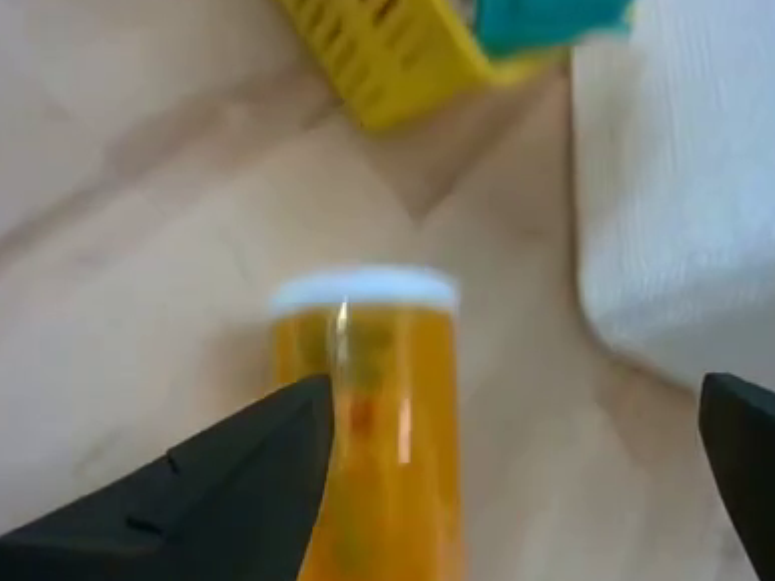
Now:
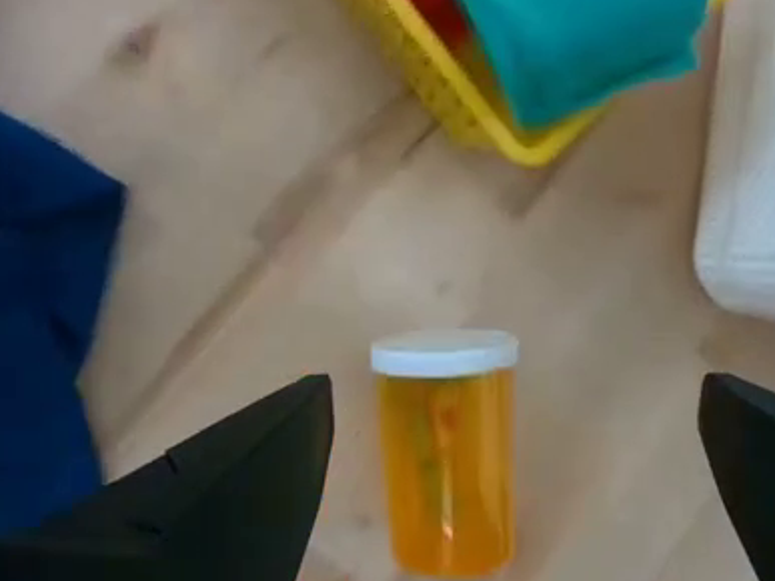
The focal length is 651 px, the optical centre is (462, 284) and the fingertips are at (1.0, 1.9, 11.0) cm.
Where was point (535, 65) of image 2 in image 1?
out of view
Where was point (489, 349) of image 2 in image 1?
[445, 280]
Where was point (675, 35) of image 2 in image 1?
out of view
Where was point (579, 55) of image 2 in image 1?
out of view
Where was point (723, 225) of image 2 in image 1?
[613, 251]
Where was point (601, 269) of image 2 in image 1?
[501, 294]
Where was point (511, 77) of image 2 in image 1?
out of view
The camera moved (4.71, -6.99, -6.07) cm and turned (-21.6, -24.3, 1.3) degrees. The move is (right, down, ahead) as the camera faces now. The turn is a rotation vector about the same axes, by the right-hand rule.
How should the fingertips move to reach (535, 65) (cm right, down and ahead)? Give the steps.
In image 1: out of view, so can't triangulate
Depth by eye ≈ 15.6 cm
Right of the camera = (x − centre x) × depth ÷ focal length = (535 − 462) × 15.6 ÷ 651 = 1.7 cm
Down from the camera = (y − centre y) × depth ÷ focal length = (65 − 284) × 15.6 ÷ 651 = -5.2 cm
Offset = (right, down, depth) − fingertips = (1.7, -5.2, 15.6) − (1.0, 1.9, 11.0) = (0.7, -7.1, 4.6) cm
Between the fingers? no
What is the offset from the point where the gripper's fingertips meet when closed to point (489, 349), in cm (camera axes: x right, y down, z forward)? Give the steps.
In image 1: (445, 280)
Lens distortion: small
Corrected for the turn = (445, 280) rotated by (21.6, 24.3, -1.3) degrees = (747, 2)
Disparity in y = 2 − 349 = -347 px
Pixels from centre = 2 − 284 = -282 px
Depth = (focal length × move down − pixels from centre × move ahead) ÷ disparity = (651 × (-6.99) − (-282) × (-6.07)) ÷ (-347) = (-4550.49 − 1711.74) ÷ (-347) = -6262.23 ÷ (-347) = 18.0 cm
Right of the camera = (x − centre x) × depth ÷ focal length = (489 − 462) × 18.0 ÷ 651 = 0.7 cm
Down from the camera = (y − centre y) × depth ÷ focal length = (349 − 284) × 18.0 ÷ 651 = 1.8 cm
Offset = (right, down, depth) − fingertips = (0.7, 1.8, 18.0) − (1.0, 1.9, 11.0) = (-0.3, -0.1, 7.0) cm
Between the fingers? no
